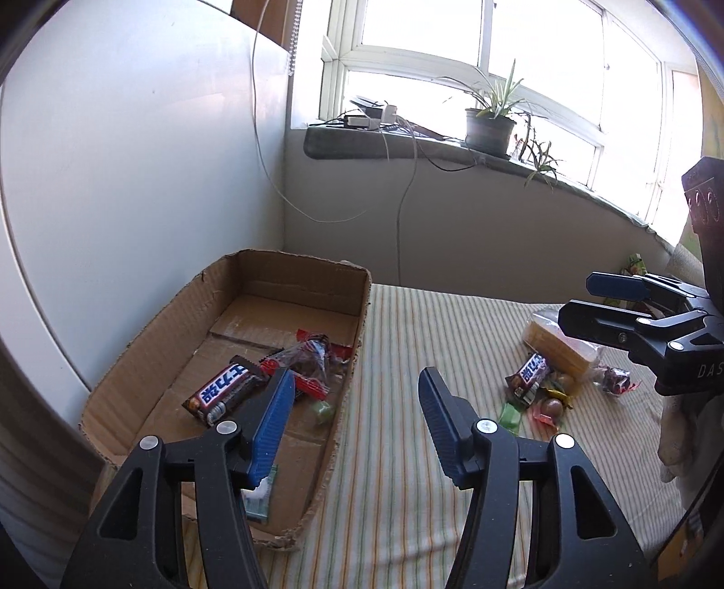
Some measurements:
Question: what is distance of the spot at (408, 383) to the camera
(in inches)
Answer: around 9.9in

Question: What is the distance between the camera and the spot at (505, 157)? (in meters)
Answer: around 0.578m

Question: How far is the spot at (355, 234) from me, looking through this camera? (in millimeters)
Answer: around 696mm

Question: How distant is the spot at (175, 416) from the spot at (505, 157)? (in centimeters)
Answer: around 81.5cm

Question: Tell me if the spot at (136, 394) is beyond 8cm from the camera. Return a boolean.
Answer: true

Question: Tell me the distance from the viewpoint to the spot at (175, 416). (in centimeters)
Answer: around 18.2cm

